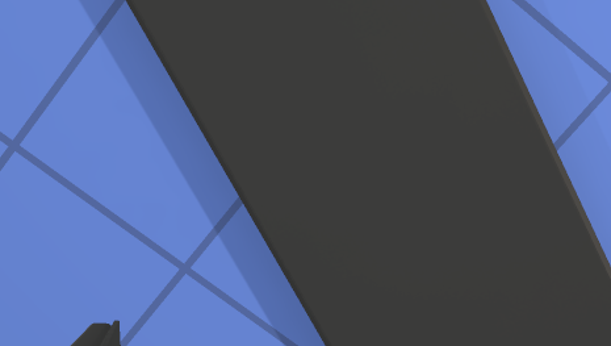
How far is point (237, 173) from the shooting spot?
233 millimetres

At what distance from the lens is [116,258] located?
0.818 ft

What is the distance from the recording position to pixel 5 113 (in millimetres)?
239

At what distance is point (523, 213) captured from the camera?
234mm

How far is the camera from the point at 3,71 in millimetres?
236

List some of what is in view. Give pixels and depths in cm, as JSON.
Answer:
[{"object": "phone", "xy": [381, 141], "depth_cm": 23.0}]

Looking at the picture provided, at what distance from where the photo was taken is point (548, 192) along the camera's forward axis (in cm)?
23.2

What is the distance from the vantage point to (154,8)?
0.222 metres
